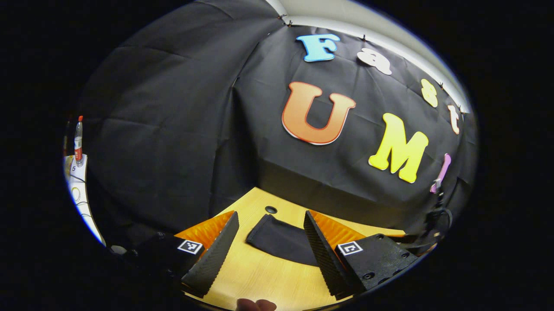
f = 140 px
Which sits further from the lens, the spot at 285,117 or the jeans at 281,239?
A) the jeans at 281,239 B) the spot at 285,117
B)
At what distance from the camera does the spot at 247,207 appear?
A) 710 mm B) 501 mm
B)
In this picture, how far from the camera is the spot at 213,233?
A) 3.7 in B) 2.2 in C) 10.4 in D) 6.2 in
A)
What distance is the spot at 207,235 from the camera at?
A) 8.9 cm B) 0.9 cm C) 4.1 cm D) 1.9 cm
A)
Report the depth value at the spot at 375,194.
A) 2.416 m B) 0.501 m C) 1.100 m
B)
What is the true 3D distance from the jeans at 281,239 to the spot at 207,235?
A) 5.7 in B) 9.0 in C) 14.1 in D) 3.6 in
C)
